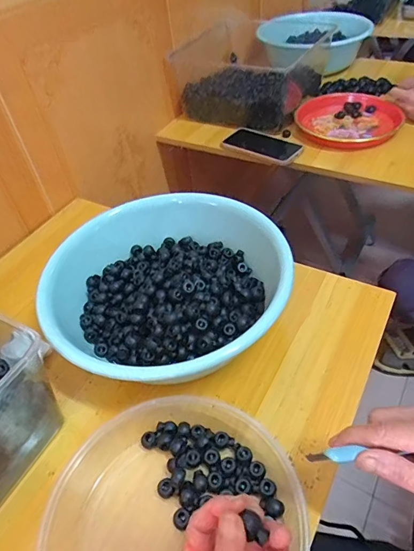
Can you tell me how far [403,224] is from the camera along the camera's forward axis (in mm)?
1395

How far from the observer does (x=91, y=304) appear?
0.539m

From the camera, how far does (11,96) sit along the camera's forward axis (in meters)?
0.615

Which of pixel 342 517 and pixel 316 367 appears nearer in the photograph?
pixel 316 367

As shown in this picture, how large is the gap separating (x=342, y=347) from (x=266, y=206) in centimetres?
85.4

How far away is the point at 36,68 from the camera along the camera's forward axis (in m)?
0.626

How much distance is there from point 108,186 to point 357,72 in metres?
0.750

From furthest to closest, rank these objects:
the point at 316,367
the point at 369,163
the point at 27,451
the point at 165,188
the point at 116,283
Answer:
1. the point at 165,188
2. the point at 369,163
3. the point at 116,283
4. the point at 316,367
5. the point at 27,451

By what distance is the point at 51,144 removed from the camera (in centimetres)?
69.8

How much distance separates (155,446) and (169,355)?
0.319 ft

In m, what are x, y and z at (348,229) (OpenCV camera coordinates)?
(0.463, -0.150, 1.317)

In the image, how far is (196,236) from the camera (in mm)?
604

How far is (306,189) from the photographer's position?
118.4 cm

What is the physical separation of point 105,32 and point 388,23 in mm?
902

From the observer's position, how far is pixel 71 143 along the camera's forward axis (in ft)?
2.402

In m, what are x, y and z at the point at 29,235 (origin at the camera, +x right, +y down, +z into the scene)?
(-0.318, -0.072, 0.721)

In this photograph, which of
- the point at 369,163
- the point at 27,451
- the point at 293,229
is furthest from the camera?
the point at 293,229

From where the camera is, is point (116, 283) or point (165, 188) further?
point (165, 188)

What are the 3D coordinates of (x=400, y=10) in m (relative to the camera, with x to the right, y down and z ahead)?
(0.544, -0.746, 1.129)

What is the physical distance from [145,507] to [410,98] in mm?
854

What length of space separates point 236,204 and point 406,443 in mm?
360

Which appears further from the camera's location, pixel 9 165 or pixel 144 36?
pixel 144 36

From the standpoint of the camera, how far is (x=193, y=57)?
0.912m
